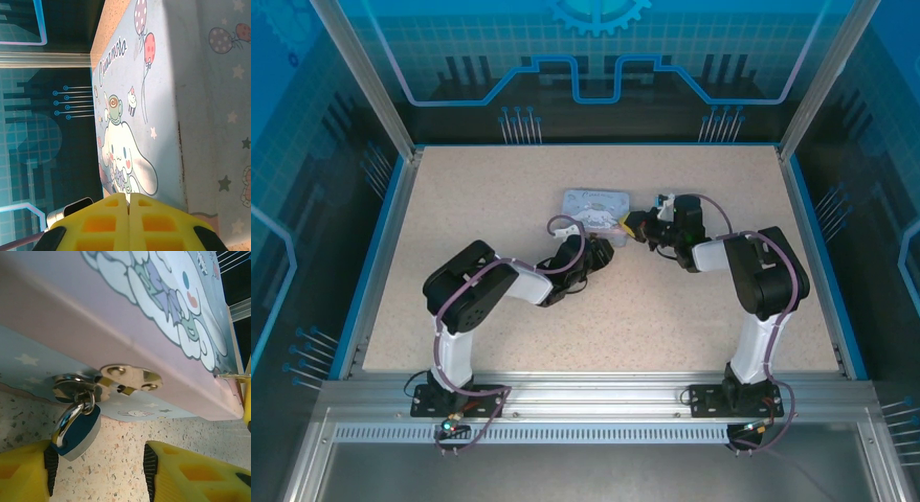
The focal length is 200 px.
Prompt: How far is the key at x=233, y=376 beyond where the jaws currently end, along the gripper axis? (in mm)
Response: 10 mm

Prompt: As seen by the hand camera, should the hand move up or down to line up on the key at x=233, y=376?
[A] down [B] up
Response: B

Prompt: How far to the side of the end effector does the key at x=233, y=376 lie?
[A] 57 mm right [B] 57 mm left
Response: A

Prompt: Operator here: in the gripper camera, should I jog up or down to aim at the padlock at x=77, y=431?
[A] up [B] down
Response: A

